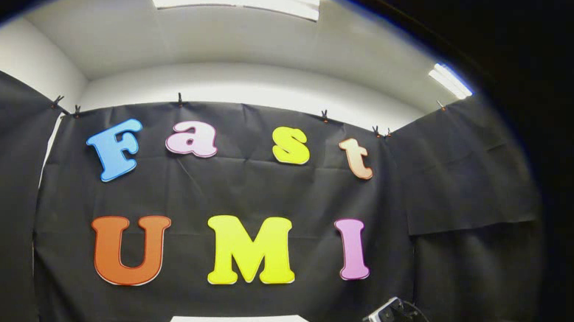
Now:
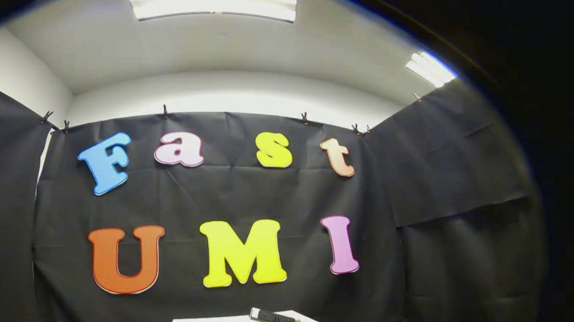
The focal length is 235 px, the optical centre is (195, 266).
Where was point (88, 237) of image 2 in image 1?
[91, 224]
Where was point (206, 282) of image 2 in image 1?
[210, 278]
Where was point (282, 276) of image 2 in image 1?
[290, 278]
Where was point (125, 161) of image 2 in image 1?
[134, 148]
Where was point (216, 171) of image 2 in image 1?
[229, 163]
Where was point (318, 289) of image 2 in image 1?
[325, 294]
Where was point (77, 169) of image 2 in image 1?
[85, 154]
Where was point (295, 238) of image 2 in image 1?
[306, 239]
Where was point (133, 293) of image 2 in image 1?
[134, 285]
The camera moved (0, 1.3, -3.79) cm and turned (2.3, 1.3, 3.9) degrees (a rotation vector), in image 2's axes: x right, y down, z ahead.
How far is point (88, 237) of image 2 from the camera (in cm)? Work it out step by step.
In image 1: (91, 224)
Lens distortion: too large to triangulate
Estimated depth: about 87.3 cm
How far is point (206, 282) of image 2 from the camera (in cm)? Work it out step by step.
In image 1: (210, 278)
Lens distortion: small
Corrected for the turn = (210, 278) rotated by (-2.3, -1.3, -3.9) degrees = (206, 287)
Shift in y = 287 - 282 = 5 px, too small to triangulate
Estimated depth: about 88.2 cm
